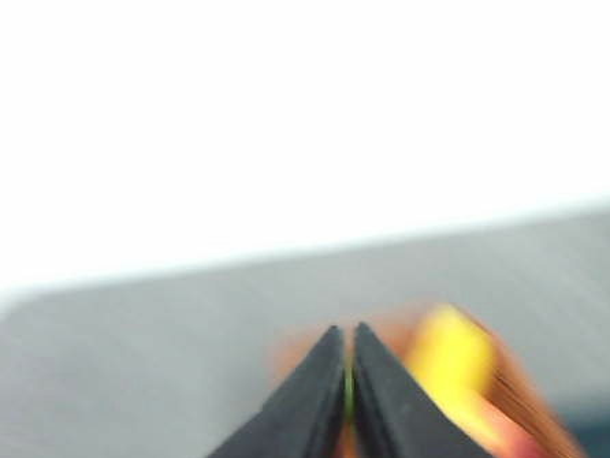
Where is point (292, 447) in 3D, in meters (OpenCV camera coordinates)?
(-0.002, 0.028, 0.081)

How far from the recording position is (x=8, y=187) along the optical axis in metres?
0.72

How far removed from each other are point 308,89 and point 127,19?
0.21 meters

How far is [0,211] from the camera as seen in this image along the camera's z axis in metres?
0.73

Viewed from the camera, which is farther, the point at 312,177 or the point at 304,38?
the point at 312,177

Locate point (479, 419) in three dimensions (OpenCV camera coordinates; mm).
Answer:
(125, 136, 448)

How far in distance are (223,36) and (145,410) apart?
38.6cm

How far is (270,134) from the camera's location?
29.03 inches

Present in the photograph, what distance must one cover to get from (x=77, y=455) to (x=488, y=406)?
34.4 cm

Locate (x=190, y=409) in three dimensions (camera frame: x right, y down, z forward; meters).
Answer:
(-0.103, 0.164, 0.587)

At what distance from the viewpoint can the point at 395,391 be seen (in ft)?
0.31

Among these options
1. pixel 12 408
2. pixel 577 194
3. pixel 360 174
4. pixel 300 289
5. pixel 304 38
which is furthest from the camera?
pixel 577 194

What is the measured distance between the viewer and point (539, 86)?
76.9 cm

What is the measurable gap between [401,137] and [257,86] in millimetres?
193

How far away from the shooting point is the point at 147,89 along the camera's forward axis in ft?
2.25

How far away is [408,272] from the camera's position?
749mm

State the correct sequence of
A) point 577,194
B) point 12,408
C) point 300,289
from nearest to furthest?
1. point 12,408
2. point 300,289
3. point 577,194

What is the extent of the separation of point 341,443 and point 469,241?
2.336 ft

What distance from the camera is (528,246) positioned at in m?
0.77

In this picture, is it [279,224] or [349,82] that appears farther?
[279,224]

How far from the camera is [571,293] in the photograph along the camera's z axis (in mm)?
687

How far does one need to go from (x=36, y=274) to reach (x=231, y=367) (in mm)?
298

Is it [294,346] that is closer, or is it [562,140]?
[294,346]
